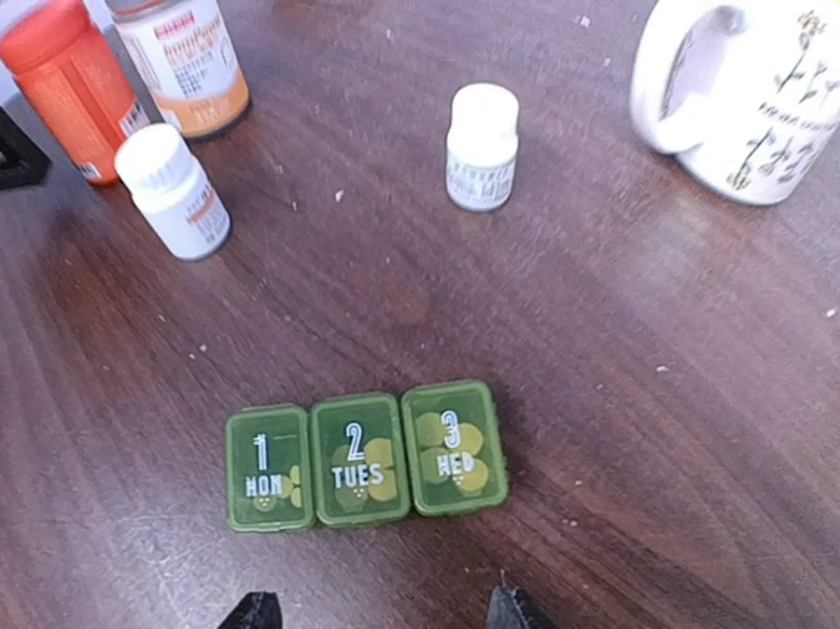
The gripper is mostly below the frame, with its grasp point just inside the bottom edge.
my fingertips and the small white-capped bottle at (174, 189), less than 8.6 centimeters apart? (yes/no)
No.
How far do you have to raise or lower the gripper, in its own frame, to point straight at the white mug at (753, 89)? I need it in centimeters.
Up: 12.8 centimeters.
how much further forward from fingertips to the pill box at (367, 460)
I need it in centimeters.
Approximately 6.1 centimeters.
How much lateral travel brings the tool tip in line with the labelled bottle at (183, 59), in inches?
Left: 3.9 inches.
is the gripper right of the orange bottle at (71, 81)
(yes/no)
Yes.
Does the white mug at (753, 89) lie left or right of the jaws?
Right.
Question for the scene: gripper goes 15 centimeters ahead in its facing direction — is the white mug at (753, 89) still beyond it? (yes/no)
No.
